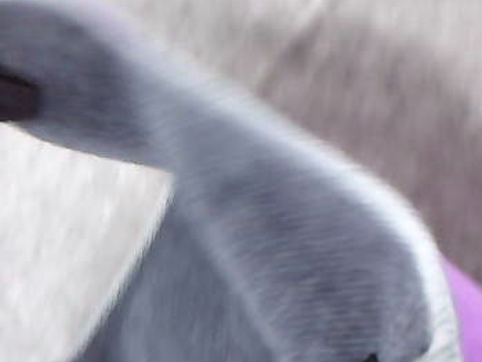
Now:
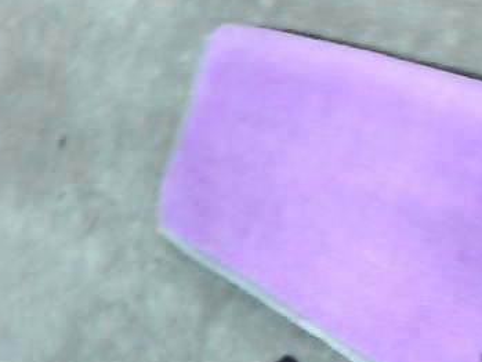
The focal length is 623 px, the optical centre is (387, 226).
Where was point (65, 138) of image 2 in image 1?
out of view
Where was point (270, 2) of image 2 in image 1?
hidden
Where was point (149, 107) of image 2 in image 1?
[75, 216]
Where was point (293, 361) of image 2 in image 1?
on the gripper
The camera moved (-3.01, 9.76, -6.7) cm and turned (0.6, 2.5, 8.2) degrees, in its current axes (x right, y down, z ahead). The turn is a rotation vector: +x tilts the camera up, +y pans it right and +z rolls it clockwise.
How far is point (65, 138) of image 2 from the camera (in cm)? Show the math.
Same point in image 1: out of view, so can't triangulate
Depth by eye ≈ 43.3 cm
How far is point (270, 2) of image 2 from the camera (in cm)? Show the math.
Same point in image 1: hidden, so can't triangulate
Depth by eye ≈ 36.0 cm
